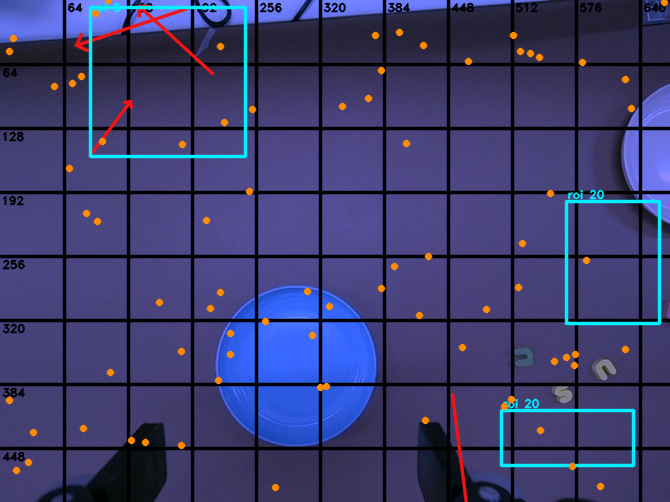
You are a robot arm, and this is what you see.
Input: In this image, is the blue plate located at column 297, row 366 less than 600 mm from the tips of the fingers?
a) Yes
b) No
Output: a
